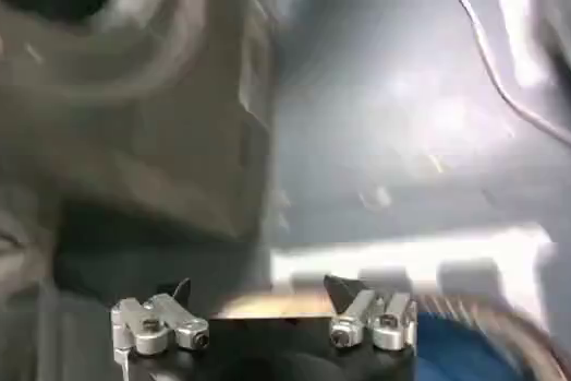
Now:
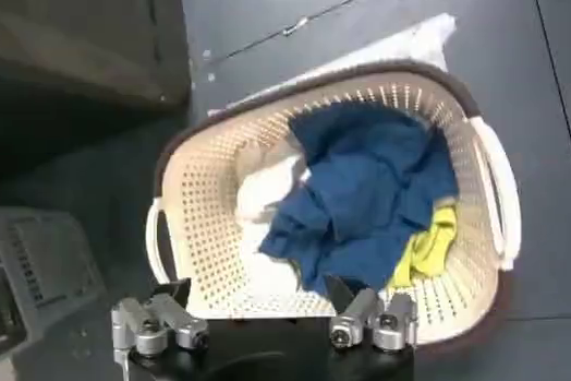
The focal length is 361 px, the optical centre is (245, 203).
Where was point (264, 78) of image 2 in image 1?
[333, 234]
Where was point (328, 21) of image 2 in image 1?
[407, 199]
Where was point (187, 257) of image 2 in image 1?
out of view
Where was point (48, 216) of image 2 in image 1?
[95, 308]
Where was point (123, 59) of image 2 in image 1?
[205, 196]
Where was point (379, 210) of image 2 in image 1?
out of view
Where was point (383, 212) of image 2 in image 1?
out of view
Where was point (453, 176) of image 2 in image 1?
out of view
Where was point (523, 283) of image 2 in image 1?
out of view
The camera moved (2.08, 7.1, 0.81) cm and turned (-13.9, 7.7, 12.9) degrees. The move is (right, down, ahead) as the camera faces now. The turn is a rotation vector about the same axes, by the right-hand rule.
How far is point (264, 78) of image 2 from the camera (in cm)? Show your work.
Same point in image 1: (333, 234)
Lens distortion: small
With the camera's turn undone = (333, 234) rotated by (13.9, -7.7, -12.9) degrees = (279, 132)
Shift in y = 132 − 78 = 54 px
Pixels from centre = 132 − 203 = -71 px
Depth = (focal length × move down − pixels from centre × move ahead) / shift = (361 × 7.1 − (-71) × 0.81) / 54 = (2563.1 − (-57.51)) / 54 = 2620.61 / 54 = 48.5 cm
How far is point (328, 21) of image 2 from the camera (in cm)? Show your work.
Same point in image 1: (407, 199)
Lens distortion: small
With the camera's turn undone = (407, 199) rotated by (13.9, -7.7, -12.9) degrees = (343, 81)
Shift in y = 81 − 21 = 60 px
Pixels from centre = 81 − 203 = -122 px
Depth = (focal length × move down − pixels from centre × move ahead) / shift = (361 × 7.1 − (-122) × 0.81) / 60 = (2563.1 − (-98.82)) / 60 = 2661.92 / 60 = 44.4 cm
